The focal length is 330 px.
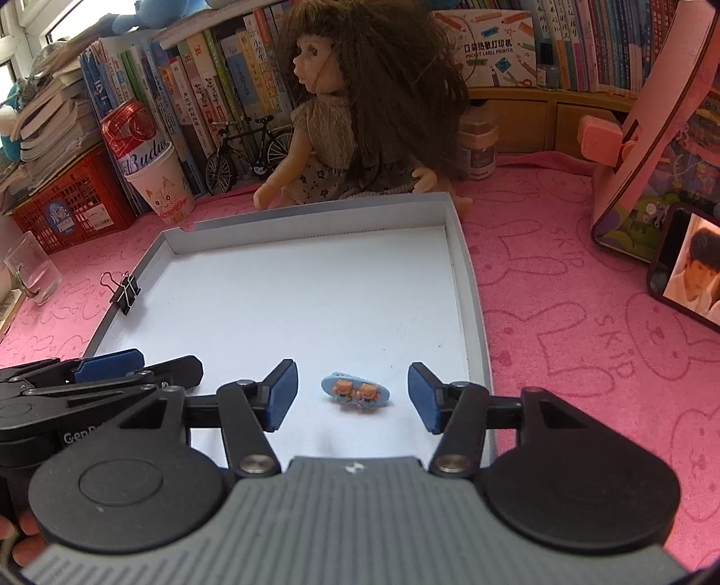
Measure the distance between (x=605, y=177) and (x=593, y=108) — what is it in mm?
145

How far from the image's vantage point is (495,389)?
0.180m

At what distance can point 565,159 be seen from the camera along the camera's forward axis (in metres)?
0.325

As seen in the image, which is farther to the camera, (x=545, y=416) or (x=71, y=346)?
(x=71, y=346)

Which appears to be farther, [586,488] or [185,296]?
[185,296]

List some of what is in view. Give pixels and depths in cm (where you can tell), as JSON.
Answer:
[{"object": "phone", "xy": [693, 266]}, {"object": "tray", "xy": [468, 288], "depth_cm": 19.8}]

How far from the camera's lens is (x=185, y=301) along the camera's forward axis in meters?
0.281

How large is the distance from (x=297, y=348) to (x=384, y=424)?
81mm

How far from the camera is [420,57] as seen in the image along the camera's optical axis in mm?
219

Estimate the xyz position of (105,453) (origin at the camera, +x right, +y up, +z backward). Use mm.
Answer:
(-51, -34, -48)

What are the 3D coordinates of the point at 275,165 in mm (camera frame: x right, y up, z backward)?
(-105, 158, -408)

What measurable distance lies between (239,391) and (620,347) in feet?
0.751

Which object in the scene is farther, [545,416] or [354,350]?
[354,350]

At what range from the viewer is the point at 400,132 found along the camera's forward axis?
269 mm

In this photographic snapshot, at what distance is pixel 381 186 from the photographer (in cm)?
31.8

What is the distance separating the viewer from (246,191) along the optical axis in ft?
1.341

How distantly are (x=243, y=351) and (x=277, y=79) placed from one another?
33.2cm

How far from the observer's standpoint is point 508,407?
0.083 metres
